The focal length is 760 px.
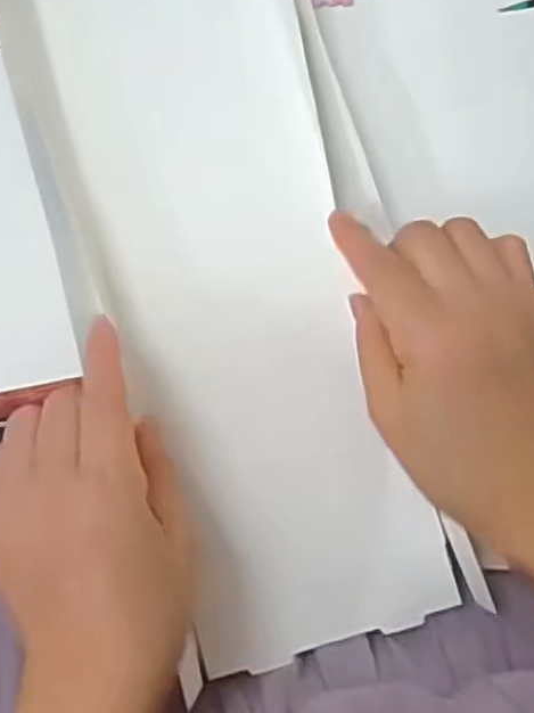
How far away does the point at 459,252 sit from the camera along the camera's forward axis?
0.33 metres

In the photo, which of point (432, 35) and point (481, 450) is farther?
point (432, 35)

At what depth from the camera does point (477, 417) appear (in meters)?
0.31

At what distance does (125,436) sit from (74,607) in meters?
0.06

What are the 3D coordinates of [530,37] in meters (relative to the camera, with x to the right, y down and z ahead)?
(0.147, -0.178, 0.405)

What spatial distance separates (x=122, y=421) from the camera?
31.7 centimetres

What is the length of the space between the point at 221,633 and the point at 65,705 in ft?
0.32

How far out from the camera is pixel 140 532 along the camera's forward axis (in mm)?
303

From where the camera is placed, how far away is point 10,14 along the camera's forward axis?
0.37 metres

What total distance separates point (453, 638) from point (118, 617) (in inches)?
6.45

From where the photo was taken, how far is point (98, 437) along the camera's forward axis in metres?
0.31

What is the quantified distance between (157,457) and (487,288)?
0.16 m

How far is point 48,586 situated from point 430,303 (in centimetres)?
18.3

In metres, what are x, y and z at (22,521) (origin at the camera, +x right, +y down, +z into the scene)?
(-0.096, 0.062, 0.306)

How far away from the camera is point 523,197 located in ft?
1.34

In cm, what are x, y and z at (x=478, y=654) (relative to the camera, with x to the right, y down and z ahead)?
(9.3, 12.8, 37.1)

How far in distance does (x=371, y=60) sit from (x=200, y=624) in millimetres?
300

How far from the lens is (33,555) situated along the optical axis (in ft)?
0.99

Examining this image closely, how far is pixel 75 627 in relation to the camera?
0.30 m
